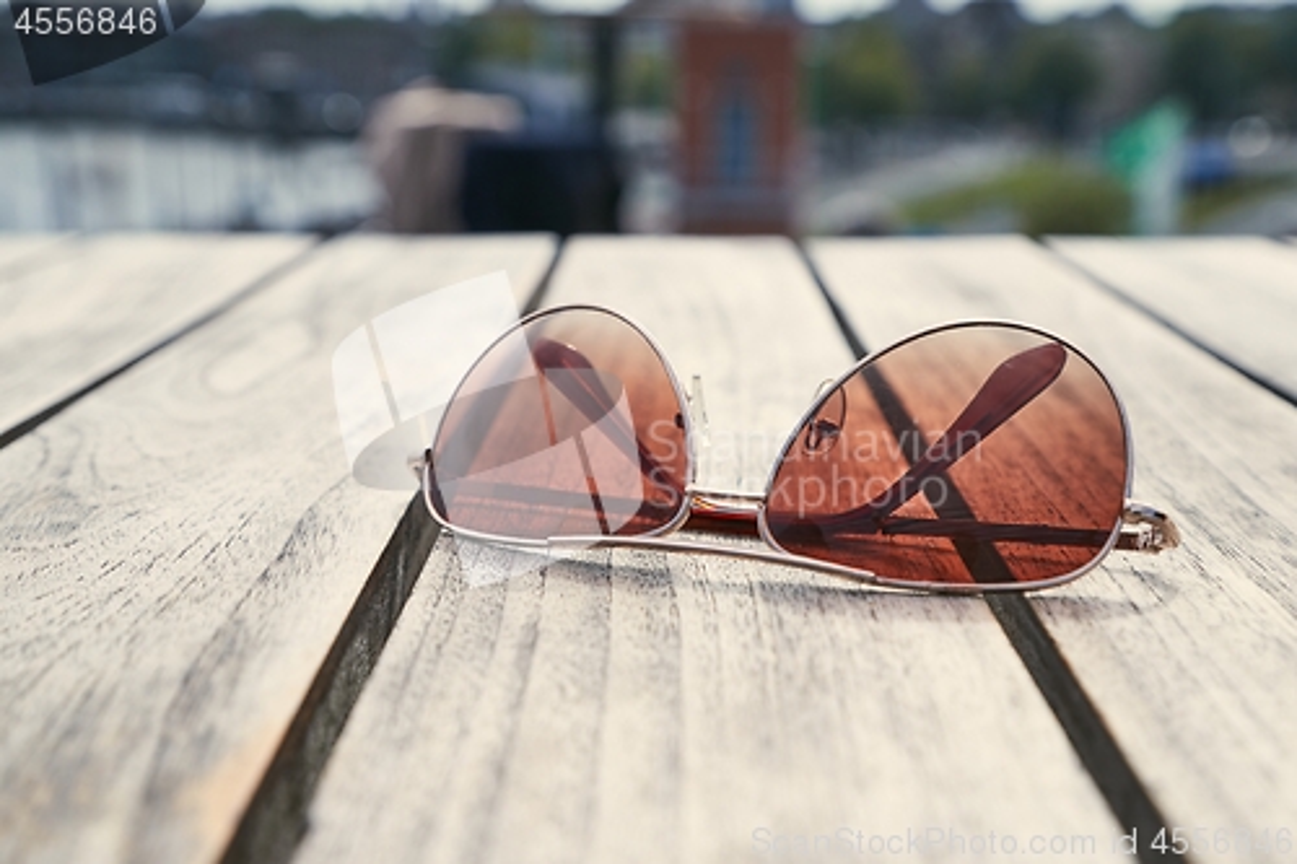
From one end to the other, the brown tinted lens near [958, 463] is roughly 2.5 inches.
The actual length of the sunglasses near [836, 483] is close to 5.3 inches.
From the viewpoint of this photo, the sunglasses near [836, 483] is 12.4 inches away.
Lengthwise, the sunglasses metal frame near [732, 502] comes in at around 5.1 inches.
